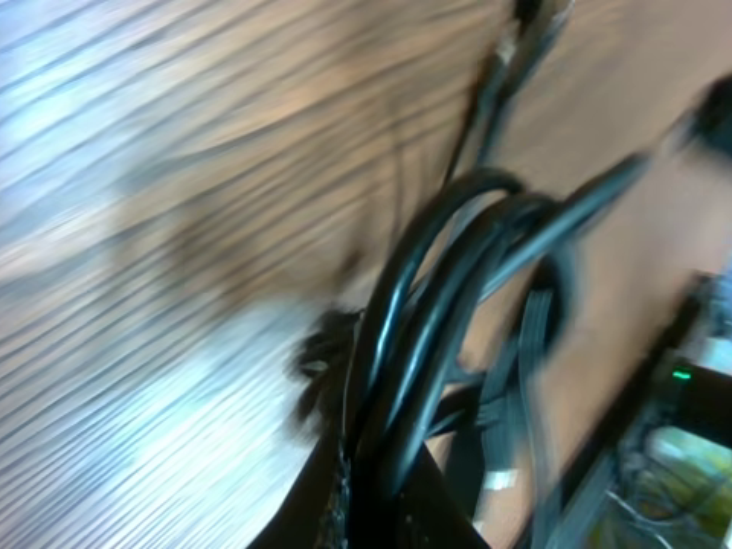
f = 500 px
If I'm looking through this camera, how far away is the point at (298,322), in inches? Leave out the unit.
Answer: 8
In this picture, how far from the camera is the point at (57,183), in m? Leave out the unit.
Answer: 0.14
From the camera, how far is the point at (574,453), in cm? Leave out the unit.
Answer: 42
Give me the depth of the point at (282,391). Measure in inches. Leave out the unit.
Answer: 8
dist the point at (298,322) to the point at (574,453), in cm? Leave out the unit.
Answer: 32
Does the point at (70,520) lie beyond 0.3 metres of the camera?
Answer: No.
